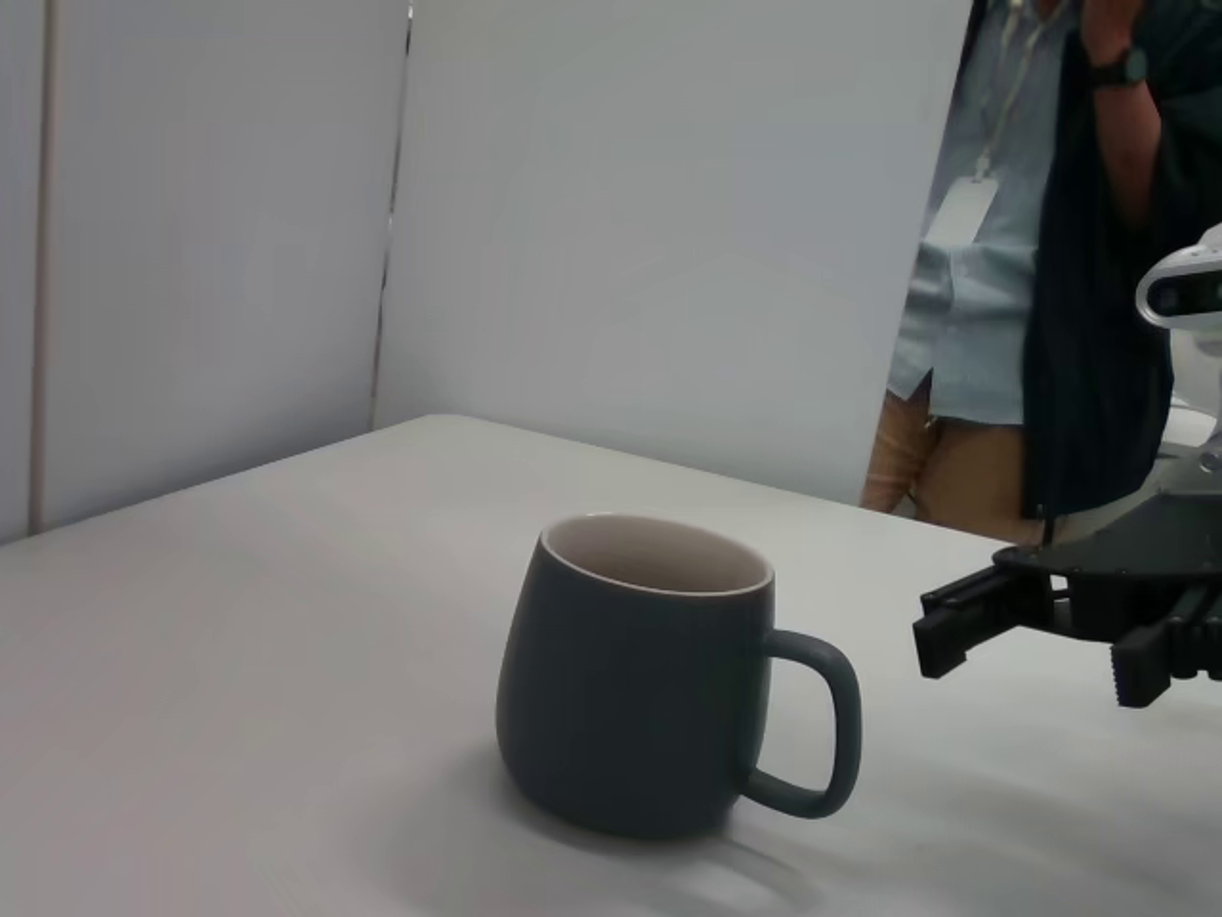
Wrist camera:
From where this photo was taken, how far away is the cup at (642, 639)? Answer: That's 36.7 cm.
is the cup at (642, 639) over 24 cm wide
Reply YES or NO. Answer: NO
